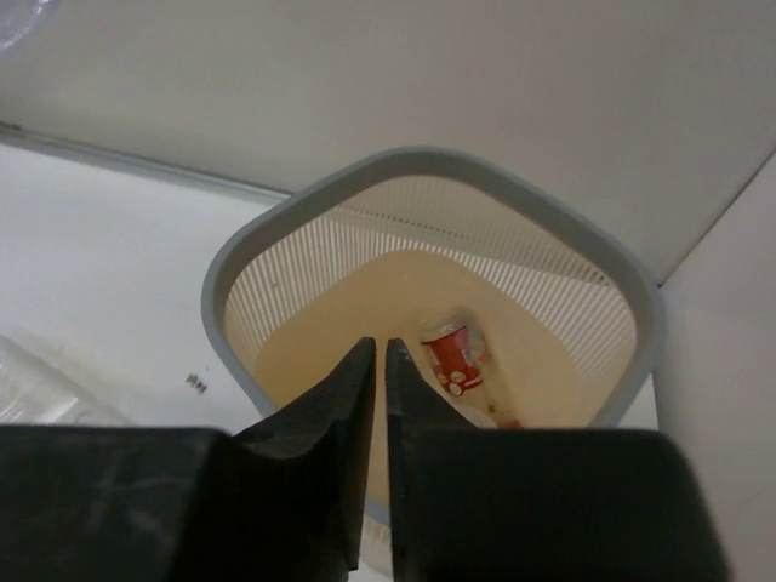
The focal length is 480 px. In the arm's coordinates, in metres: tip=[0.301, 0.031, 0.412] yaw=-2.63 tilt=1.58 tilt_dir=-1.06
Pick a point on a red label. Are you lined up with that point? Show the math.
Red label: at (451, 357)
Spot straight below the gripper: (357, 576)
Gap right in the picture ≈ 0.072 m
Gap up in the picture ≈ 0.148 m
Picture right, in the arm's axes = (cos(yaw), sin(yaw)) = (cos(-2.63), sin(-2.63)) = (-0.872, -0.490)
Picture up, in the arm's axes = (-sin(yaw), cos(yaw)) = (0.490, -0.872)
Move = gap right · picture right + gap up · picture up = 0.072 · (-0.872, -0.490) + 0.148 · (0.490, -0.872) = (0.010, -0.164) m
Goal = tip + move = (0.301, 0.031) + (0.010, -0.164) = (0.311, -0.133) m
Distance to move = √(0.010² + (-0.164)²) = 0.164 m
Lined up (within 0.02 m)? 0.164 ≥ 0.02, so no
